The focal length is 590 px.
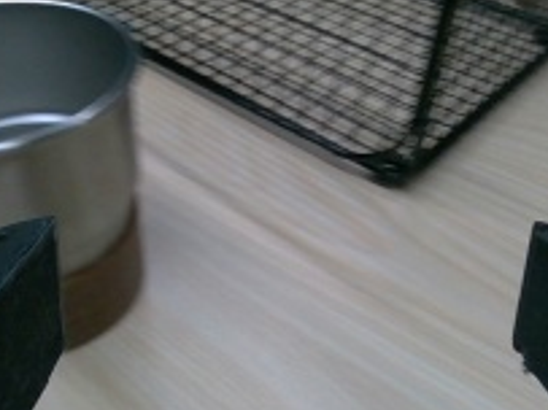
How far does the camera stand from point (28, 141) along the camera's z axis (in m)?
0.13

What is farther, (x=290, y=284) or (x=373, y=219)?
(x=373, y=219)

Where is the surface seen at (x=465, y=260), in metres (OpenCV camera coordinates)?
(0.072, 0.021, 0.226)

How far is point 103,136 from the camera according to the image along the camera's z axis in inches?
5.60

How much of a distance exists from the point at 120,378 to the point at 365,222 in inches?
4.45

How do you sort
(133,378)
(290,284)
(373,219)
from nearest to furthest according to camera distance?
1. (133,378)
2. (290,284)
3. (373,219)

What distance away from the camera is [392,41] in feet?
1.15

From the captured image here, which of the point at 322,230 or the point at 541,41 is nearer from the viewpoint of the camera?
the point at 322,230

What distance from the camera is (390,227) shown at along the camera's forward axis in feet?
0.77

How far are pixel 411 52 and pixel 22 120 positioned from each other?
22.7 cm

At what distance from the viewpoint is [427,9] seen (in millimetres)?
387

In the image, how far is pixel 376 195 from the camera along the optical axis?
250 millimetres

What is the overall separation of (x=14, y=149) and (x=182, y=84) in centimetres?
18.5

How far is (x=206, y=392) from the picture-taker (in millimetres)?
176

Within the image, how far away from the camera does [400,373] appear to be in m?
0.19

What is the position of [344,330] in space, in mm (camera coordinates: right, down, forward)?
(23, 42, 198)

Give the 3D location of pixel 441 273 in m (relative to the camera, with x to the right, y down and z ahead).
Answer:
(0.061, 0.025, 0.221)

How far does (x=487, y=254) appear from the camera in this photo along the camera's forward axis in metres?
0.23

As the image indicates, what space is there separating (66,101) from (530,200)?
19.1 cm

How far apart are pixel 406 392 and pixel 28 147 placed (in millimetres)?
131

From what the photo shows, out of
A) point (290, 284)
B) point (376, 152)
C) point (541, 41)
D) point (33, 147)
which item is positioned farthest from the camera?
point (541, 41)

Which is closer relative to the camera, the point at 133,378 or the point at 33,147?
the point at 33,147

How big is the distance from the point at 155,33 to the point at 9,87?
0.16m
